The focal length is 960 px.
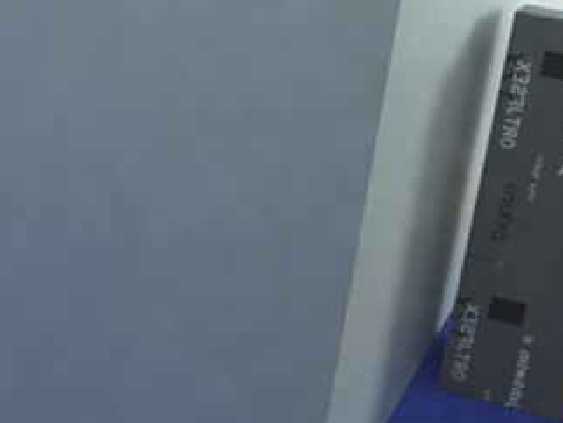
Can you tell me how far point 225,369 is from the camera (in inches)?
13.00

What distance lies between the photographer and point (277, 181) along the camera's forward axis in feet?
1.01

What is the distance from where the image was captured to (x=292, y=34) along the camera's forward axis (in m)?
0.29

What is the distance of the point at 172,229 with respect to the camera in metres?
0.33

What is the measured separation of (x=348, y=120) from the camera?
0.965 ft

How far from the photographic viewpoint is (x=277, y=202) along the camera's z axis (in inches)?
12.16

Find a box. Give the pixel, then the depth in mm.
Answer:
(551, 207), 444 mm

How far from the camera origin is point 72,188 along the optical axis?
0.34 m

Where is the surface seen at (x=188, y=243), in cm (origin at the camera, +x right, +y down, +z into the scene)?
(-3.1, 1.1, 32.4)

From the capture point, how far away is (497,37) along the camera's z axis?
1.631 ft
